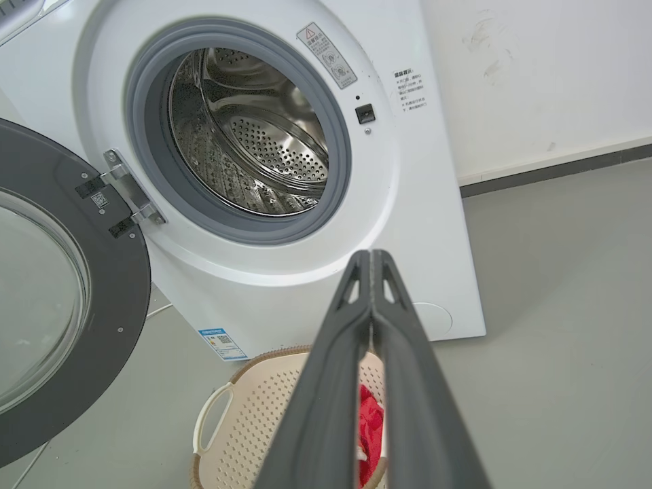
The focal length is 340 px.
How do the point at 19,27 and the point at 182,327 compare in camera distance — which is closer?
the point at 19,27

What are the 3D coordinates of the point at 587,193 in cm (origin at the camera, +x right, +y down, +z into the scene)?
(73.7, -14.5, 86.1)

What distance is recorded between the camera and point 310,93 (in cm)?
43.7

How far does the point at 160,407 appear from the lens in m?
0.86

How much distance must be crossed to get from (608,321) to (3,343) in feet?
3.13

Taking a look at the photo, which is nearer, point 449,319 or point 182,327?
point 449,319

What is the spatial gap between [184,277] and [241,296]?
11.4cm

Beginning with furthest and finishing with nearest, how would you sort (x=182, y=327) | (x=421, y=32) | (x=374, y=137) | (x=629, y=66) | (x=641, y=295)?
(x=182, y=327) > (x=629, y=66) > (x=641, y=295) > (x=374, y=137) > (x=421, y=32)

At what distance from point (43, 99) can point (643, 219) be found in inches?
47.08

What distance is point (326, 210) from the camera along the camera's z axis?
0.54 metres

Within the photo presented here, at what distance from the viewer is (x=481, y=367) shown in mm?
600

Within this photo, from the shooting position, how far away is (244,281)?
2.148 feet

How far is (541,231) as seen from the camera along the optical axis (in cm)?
81.9

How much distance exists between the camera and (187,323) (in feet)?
3.69

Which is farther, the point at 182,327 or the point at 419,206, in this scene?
the point at 182,327

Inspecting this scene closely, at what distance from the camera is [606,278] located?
63.2 cm

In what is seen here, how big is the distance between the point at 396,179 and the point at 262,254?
0.938ft

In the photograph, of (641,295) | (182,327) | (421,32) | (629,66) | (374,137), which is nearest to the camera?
(421,32)

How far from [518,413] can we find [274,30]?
65.9 centimetres

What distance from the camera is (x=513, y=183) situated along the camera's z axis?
1004mm

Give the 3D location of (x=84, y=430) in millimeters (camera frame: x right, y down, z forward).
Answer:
(-611, 473, 898)

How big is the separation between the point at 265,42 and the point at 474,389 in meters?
0.63

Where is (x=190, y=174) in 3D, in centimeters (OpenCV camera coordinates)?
(-24.5, -12.8, 63.8)
